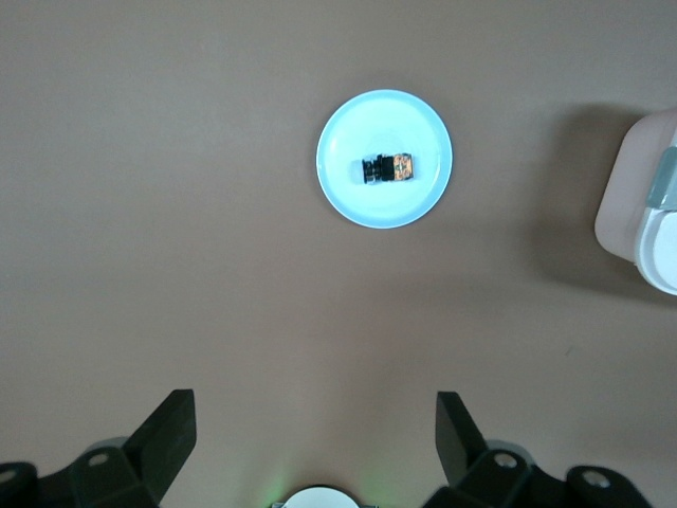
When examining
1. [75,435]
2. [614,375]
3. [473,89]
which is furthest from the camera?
[75,435]

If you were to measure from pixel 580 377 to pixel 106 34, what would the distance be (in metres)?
0.860

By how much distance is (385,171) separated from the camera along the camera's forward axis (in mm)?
554

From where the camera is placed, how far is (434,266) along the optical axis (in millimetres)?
612

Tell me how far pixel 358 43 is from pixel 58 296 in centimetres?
59.0

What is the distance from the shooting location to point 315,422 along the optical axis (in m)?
0.675

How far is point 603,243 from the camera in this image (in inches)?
22.47

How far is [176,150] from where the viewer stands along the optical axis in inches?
23.06

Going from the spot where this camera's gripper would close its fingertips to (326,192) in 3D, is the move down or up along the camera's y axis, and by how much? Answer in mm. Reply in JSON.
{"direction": "up", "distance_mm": 155}

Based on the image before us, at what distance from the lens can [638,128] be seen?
1.739 feet

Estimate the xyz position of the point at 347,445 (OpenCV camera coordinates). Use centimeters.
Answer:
(0.9, 31.1, 68.3)

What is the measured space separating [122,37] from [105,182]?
0.201m

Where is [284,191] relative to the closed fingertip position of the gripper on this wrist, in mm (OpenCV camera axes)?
(-74, -160, 430)

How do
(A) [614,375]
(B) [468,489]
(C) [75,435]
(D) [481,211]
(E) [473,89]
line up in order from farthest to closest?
1. (C) [75,435]
2. (A) [614,375]
3. (D) [481,211]
4. (E) [473,89]
5. (B) [468,489]

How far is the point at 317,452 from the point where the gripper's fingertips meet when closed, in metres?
0.587

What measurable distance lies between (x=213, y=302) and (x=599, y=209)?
0.589 meters

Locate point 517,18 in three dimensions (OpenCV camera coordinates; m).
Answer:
(0.232, -0.317, 0.536)

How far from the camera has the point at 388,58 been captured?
551 millimetres

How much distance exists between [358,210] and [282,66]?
0.727 feet

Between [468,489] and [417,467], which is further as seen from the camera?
[417,467]

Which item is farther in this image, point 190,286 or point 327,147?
point 190,286

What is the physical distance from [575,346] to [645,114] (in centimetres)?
34.6

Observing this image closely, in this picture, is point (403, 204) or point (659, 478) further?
point (659, 478)

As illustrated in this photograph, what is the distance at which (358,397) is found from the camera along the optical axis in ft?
2.173

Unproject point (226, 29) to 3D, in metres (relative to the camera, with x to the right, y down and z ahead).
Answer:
(-0.155, -0.310, 0.549)

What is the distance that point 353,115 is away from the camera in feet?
1.833

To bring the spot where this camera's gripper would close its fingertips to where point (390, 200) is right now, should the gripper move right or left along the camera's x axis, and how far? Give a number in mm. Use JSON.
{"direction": "right", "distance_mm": 80}
